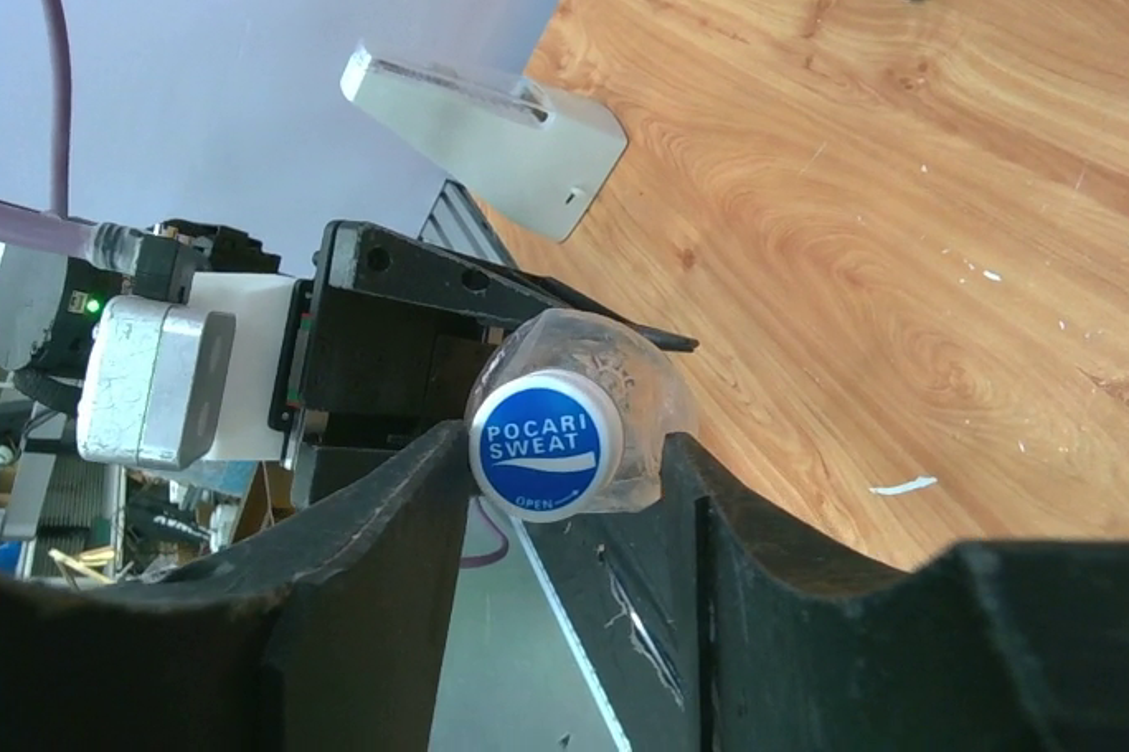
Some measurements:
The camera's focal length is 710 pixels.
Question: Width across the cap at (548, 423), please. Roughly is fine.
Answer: Approximately 3 centimeters.

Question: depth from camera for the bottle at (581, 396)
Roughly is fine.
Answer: That's 13 centimeters.

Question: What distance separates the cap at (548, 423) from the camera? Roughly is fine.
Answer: It's 13 centimeters away.

